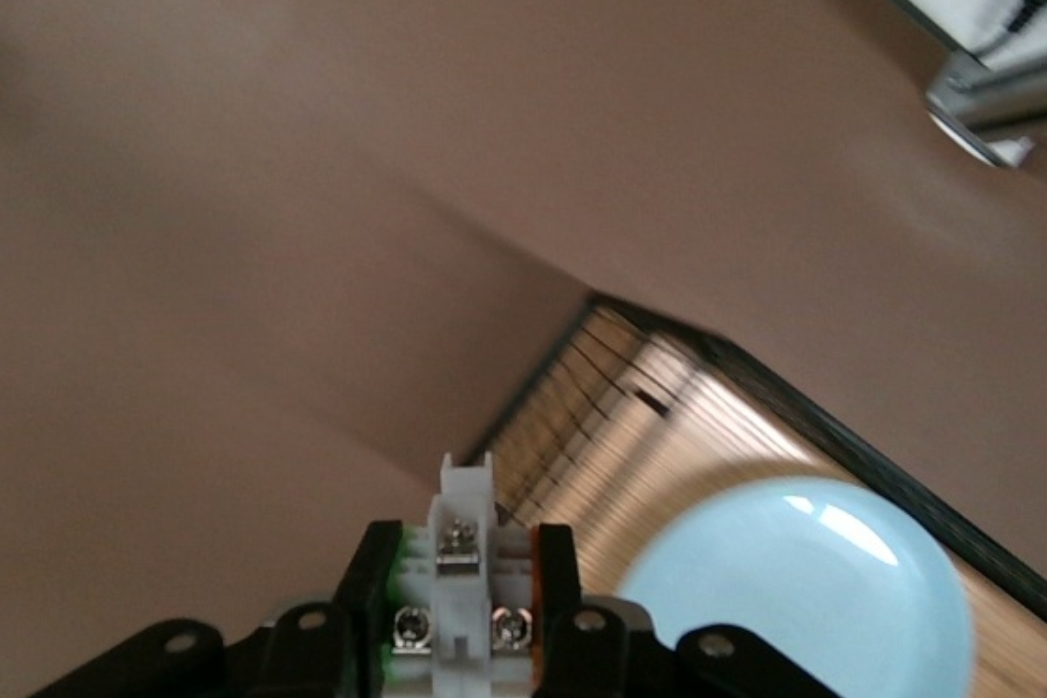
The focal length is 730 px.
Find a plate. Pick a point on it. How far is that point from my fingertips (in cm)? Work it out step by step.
Where the fingertips would meet: pixel (468, 590), depth: about 16.4 cm
Plate: pixel (810, 562), depth: about 36.0 cm
Ahead = object depth - fingertip depth = 36.0 - 16.4 = 19.6 cm
Right of the fingertips: about 15.8 cm
Down from the fingertips: about 6.0 cm
Total distance = sqrt(ahead^2 + right^2 + down^2) = sqrt(19.6^2 + 15.8^2 + 6.0^2) = 25.9 cm
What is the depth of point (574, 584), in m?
0.133
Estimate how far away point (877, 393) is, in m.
0.523
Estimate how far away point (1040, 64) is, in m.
0.417
